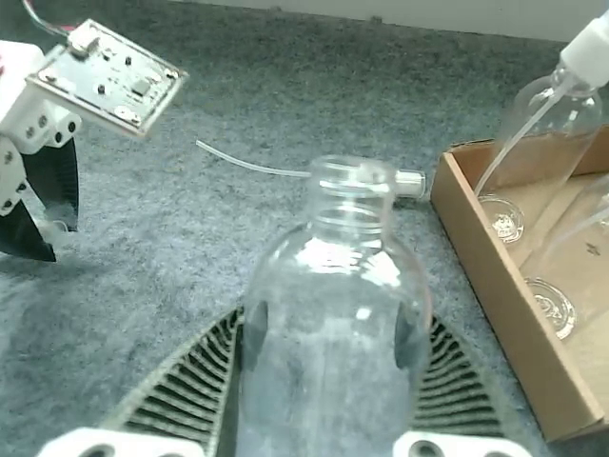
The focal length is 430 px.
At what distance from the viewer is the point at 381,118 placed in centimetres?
33.2

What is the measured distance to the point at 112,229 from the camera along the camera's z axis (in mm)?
262

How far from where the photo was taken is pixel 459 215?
9.60 inches

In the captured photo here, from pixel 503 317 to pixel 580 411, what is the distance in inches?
2.13

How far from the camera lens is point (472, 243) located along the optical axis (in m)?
0.23

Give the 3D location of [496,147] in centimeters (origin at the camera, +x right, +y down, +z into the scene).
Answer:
(9.6, -4.4, 22.9)

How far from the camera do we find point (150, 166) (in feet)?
0.97

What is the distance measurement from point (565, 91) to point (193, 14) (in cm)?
35.5

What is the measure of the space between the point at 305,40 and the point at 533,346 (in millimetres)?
319

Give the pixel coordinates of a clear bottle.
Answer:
(333,287)

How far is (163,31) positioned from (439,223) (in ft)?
1.01

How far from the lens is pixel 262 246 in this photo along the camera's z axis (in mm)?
258

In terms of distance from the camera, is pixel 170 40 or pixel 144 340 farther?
pixel 170 40

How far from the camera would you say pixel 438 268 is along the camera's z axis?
0.827 feet

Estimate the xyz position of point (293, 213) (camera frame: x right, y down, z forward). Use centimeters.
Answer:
(-1.4, -1.0, 27.4)

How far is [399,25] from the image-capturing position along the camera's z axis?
41.2cm

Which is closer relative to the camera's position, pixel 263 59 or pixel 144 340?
pixel 144 340

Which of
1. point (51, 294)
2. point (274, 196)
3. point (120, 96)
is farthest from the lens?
point (274, 196)
